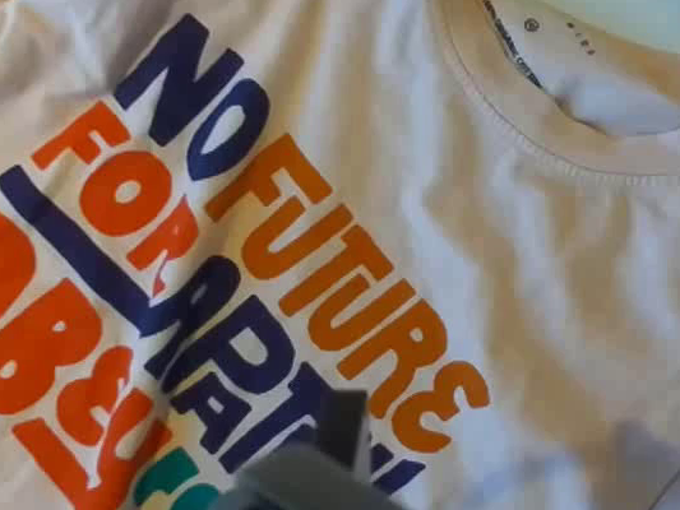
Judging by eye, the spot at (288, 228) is 339mm from the camera.
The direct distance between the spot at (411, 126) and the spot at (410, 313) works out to 66mm.
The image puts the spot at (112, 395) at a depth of 346mm.
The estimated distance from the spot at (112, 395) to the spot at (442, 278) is 125mm.
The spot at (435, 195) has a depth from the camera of 332mm.
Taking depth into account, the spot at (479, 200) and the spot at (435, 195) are 16mm apart.
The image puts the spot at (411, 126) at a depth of 334mm.
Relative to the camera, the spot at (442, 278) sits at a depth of 331mm.
